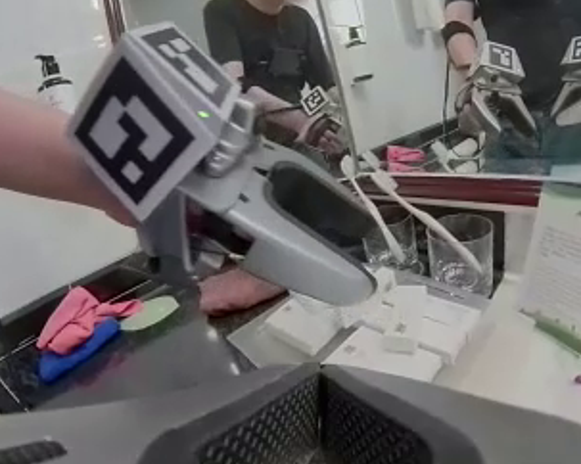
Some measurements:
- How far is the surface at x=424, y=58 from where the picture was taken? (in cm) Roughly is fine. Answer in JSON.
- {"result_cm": 103}
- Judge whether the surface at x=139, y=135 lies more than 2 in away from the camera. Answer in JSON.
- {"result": true}
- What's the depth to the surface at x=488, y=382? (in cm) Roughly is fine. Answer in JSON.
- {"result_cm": 21}
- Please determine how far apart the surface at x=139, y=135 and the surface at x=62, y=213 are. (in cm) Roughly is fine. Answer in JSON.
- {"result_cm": 49}
